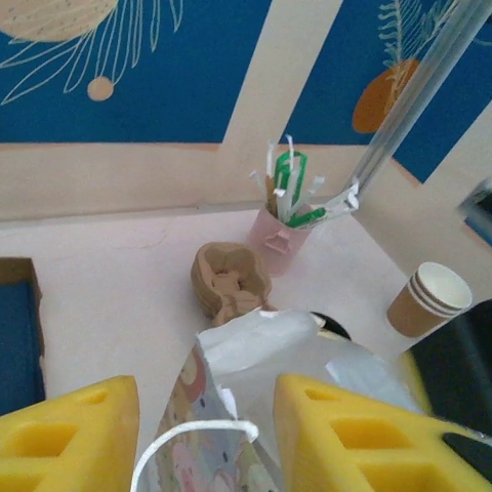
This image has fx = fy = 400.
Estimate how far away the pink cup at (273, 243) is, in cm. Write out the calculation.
Real size ≈ 8.2 cm
Endpoints: (250, 232), (295, 254)
Size in pixels = sqrt((295 - 250)^2 + (254 - 232)^2) = 50 px
Depth = focal length * real size / size in pixels = 400 * 8.2 / 50 = 65.6 cm
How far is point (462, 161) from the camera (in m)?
0.757
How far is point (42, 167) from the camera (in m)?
0.617
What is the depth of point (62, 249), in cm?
62.2
